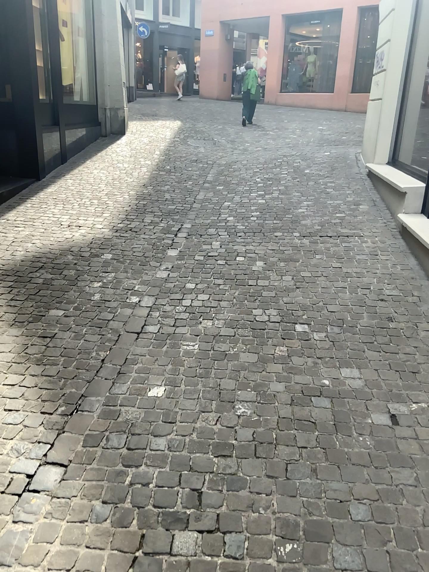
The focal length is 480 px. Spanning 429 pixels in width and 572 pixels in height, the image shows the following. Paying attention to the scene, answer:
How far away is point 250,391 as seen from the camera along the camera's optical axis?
8.52ft

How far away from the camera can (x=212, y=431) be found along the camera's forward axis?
228cm

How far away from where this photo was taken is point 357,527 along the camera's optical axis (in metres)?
1.78

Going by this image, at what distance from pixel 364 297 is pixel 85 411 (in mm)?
2246

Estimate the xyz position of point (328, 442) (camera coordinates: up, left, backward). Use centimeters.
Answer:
(-76, -53, -221)

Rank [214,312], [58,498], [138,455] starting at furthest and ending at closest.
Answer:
1. [214,312]
2. [138,455]
3. [58,498]

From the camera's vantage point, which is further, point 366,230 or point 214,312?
point 366,230

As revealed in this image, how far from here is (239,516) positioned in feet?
5.97

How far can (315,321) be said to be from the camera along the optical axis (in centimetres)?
333

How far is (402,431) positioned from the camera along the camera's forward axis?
2293 mm

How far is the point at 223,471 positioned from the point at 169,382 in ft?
2.44

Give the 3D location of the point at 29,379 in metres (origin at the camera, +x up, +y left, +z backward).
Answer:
(-0.55, 1.02, -2.63)

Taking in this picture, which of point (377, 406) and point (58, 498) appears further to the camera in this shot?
point (377, 406)

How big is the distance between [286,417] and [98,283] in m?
2.06

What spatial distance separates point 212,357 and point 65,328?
103 centimetres

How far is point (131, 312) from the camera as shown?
3438mm

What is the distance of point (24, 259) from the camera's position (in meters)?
4.24

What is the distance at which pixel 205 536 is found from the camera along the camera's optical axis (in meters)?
1.74

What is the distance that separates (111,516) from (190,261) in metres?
2.73

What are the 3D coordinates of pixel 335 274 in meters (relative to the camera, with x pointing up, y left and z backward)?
(0.04, -1.02, -4.01)

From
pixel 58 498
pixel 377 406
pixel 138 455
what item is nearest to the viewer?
pixel 58 498

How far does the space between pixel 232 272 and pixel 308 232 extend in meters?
1.27

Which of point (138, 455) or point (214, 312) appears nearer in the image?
point (138, 455)
